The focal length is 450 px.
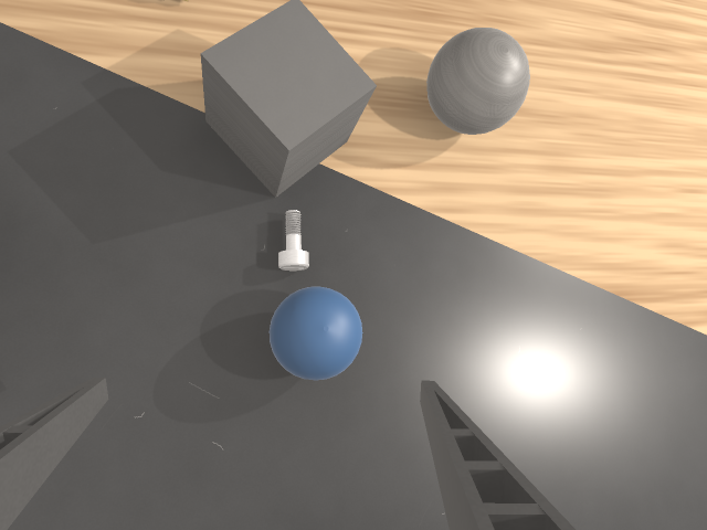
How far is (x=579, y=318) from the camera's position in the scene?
0.904 ft

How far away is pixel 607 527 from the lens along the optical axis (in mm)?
250

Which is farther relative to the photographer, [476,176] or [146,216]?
[476,176]

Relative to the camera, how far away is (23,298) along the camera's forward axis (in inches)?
7.85

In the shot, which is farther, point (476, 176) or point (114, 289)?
point (476, 176)

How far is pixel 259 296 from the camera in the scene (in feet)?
0.744

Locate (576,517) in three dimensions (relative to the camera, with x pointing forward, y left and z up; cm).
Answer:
(24.6, -12.1, -13.8)

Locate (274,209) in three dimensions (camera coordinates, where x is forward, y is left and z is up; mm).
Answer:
(239, 42, 30)

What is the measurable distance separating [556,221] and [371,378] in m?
0.157

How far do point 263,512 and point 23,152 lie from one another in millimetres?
201

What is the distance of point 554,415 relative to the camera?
256 mm

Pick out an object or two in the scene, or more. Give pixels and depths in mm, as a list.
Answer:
- block (283, 94): 194 mm
- bolt (293, 245): 226 mm
- ball (315, 334): 188 mm

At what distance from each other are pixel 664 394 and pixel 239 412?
0.840 feet

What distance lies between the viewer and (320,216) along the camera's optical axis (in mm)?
245

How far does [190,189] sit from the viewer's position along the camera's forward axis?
0.230 meters

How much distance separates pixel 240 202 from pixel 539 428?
0.206m

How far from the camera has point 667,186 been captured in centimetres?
32.1
